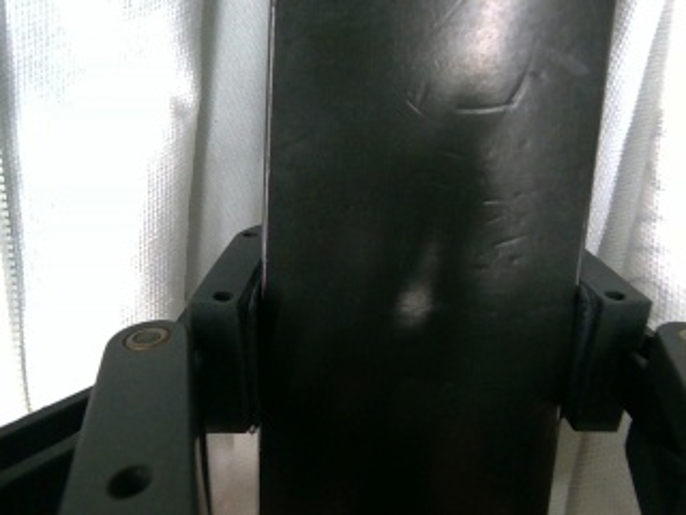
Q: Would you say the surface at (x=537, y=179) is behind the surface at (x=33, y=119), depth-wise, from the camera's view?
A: No
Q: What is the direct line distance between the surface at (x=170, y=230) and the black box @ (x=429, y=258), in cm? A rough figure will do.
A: 7 centimetres
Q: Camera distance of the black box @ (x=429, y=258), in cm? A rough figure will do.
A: 7 centimetres
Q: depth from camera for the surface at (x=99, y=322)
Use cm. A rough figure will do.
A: 10 centimetres
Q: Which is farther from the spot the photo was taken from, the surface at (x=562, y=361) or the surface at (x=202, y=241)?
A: The surface at (x=202, y=241)
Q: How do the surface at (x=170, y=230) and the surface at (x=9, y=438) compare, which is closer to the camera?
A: The surface at (x=9, y=438)
